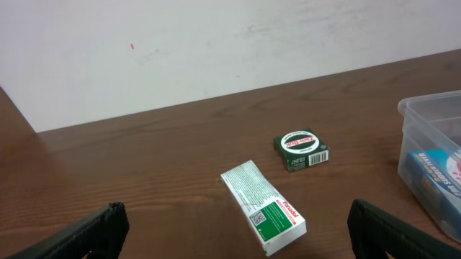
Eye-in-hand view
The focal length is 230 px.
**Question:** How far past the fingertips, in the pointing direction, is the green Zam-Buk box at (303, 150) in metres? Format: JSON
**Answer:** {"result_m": 0.217}

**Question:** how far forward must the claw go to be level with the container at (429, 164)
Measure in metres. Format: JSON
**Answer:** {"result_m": 0.132}

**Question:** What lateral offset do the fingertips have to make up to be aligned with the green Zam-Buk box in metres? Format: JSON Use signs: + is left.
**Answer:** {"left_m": -0.103}

